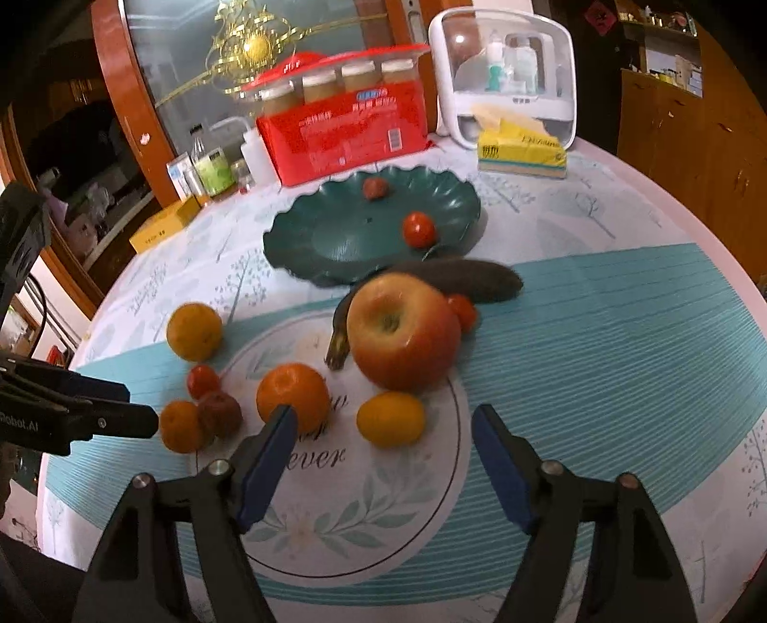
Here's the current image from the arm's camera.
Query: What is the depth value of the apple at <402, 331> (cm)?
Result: Approx. 15.0 cm
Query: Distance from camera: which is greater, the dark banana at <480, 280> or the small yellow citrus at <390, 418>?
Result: The dark banana
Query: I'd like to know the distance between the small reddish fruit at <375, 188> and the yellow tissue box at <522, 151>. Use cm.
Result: Approx. 22.1 cm
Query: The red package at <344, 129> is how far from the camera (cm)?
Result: Approx. 39.6 cm
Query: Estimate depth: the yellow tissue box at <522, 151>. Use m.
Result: Approx. 0.326 m
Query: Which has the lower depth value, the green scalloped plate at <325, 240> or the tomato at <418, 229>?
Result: The tomato
